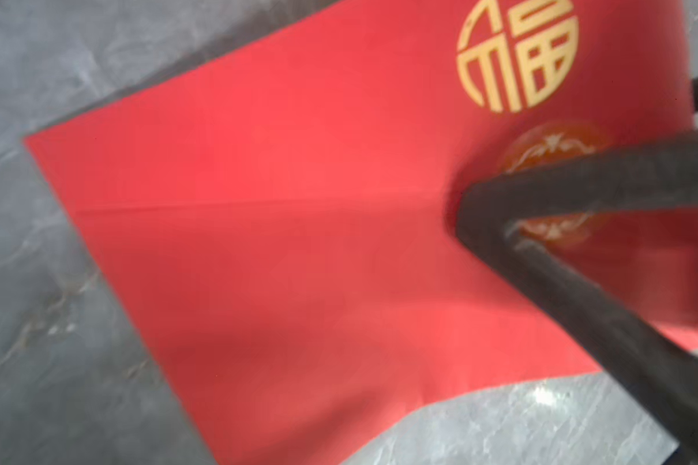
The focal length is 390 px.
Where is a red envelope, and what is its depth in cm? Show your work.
Location: (298, 251)
Edge pixels: (334, 4), (512, 383)
Apparent size = sqrt((512 - 334)^2 + (383 - 4)^2) = 419 px
Physical size: about 12.5 cm
Depth = focal length * physical size / apparent size = 390 * 12.5 / 419 = 11.6 cm
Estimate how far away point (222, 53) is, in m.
0.100
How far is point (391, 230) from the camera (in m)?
0.115
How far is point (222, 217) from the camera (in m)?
0.101
